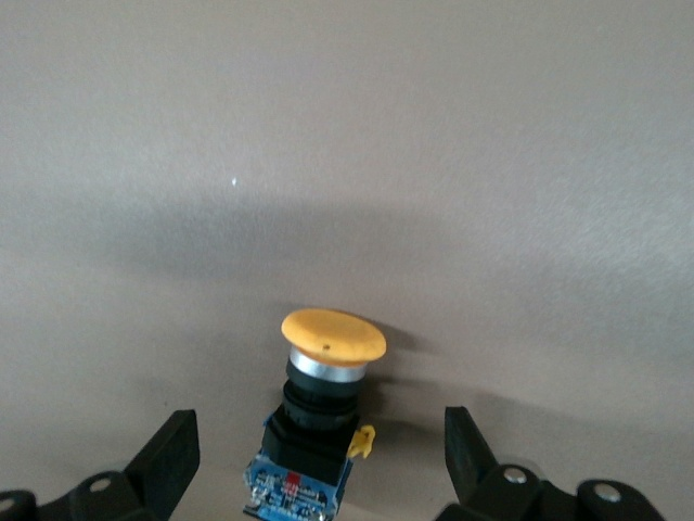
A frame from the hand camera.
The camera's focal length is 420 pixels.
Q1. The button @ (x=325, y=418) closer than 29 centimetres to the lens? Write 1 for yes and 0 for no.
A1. 1

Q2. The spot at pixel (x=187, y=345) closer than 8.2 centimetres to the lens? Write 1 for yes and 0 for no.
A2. 0

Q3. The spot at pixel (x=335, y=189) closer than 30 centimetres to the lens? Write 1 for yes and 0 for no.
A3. 1

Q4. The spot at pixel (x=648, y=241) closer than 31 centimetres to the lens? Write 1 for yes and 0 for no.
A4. 1

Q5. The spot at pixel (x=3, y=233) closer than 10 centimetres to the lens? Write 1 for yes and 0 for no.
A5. 0

